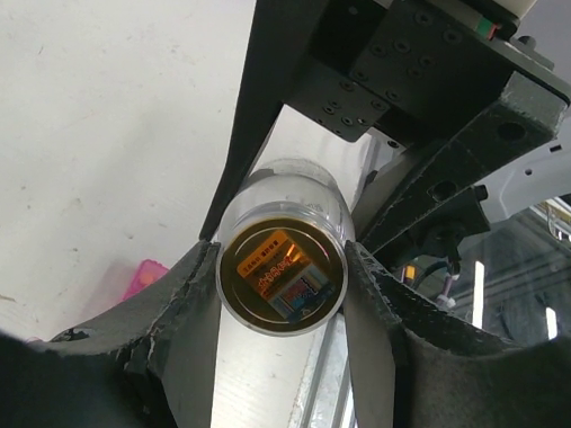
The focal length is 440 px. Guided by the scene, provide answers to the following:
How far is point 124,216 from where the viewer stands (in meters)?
0.365

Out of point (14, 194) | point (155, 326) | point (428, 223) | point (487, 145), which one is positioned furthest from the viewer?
point (428, 223)

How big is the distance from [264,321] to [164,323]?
2.32 inches

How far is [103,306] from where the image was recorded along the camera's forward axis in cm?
32.7

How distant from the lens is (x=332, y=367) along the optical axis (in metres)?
0.404

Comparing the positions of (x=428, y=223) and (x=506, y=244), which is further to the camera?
(x=506, y=244)

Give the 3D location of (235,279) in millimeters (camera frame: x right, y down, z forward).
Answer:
(-15, 20, 133)

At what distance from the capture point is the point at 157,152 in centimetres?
40.8

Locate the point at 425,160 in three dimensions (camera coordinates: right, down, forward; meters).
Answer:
(0.049, -0.019, 0.155)

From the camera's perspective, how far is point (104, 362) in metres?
0.053

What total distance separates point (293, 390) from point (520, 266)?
42.2 cm

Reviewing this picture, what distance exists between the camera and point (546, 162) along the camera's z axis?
1.131ft

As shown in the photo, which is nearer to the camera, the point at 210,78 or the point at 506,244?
the point at 210,78

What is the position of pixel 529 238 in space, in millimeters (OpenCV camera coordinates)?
(374, 37, 673)

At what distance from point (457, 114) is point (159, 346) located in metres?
0.126

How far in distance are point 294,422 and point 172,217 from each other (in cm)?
19.8

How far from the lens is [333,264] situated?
0.132 metres

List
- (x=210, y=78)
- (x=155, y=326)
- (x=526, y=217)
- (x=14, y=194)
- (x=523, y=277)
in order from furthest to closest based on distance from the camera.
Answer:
(x=526, y=217) > (x=523, y=277) > (x=210, y=78) > (x=14, y=194) > (x=155, y=326)

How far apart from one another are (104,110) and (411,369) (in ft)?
1.301

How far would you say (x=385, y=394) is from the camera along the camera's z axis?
8.7 cm

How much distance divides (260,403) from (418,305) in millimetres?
297

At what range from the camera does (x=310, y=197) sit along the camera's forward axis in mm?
145

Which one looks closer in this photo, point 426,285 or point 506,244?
point 426,285
